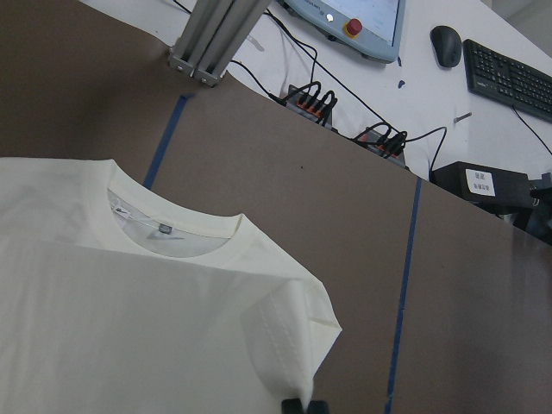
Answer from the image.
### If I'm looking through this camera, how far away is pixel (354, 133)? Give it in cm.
69.8

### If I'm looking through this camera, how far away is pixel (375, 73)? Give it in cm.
75.1

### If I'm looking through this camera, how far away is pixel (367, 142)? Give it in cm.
68.2

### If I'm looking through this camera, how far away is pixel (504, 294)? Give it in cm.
70.3

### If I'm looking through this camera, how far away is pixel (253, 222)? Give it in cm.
50.4

